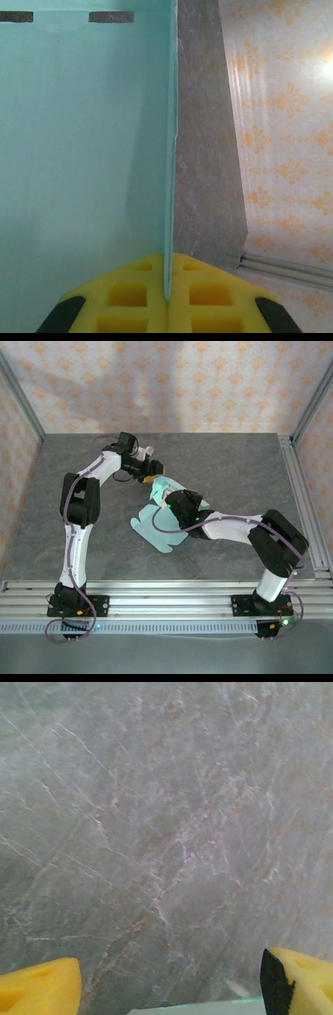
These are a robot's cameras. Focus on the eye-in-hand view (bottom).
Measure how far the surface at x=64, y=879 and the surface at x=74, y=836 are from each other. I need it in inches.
Approximately 0.7 in
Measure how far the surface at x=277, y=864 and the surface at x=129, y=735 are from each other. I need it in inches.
Approximately 7.9 in
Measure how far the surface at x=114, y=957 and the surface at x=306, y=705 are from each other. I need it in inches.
Approximately 11.5 in
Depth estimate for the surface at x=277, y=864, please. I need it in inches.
Approximately 11.4 in
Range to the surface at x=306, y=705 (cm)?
Approximately 29.9 cm
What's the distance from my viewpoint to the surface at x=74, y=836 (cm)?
Approximately 12.9 cm
